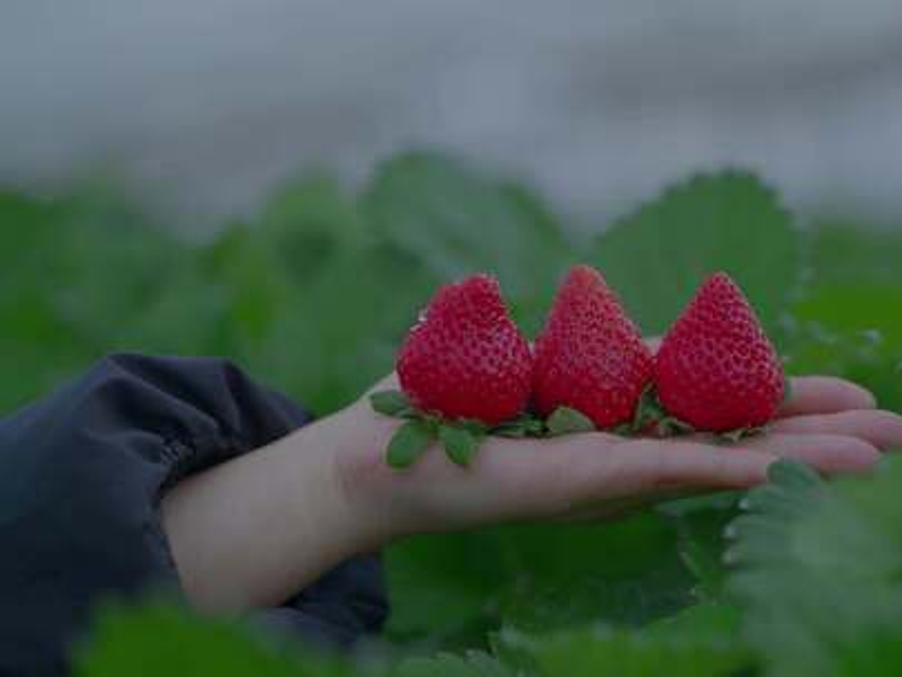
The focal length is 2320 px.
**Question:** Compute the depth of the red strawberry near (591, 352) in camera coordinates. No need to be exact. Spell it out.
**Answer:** sixty-seven centimetres

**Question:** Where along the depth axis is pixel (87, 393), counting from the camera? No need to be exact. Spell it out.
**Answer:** sixty-five centimetres

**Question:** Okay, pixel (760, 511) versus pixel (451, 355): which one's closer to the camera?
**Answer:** pixel (760, 511)

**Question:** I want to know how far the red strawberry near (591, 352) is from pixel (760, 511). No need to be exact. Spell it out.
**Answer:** twelve centimetres

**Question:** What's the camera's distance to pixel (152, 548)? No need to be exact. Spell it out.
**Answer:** sixty-three centimetres

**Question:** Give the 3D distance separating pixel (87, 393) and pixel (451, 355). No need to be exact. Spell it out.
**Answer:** ten centimetres

